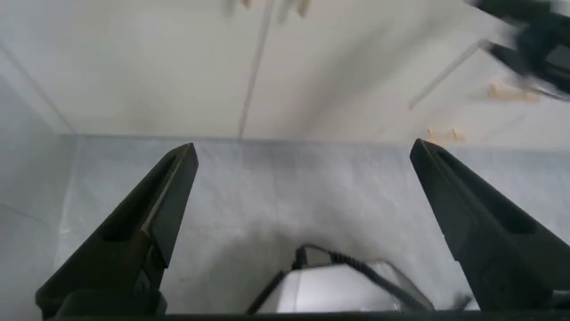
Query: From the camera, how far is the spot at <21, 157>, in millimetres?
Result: 560 mm
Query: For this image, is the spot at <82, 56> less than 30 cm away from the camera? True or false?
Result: false
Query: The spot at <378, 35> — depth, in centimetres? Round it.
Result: 52 cm
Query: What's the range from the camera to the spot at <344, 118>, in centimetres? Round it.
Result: 78 cm
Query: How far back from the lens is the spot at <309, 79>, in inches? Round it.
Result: 24 in
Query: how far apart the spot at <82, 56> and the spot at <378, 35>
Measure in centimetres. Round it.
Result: 52 cm
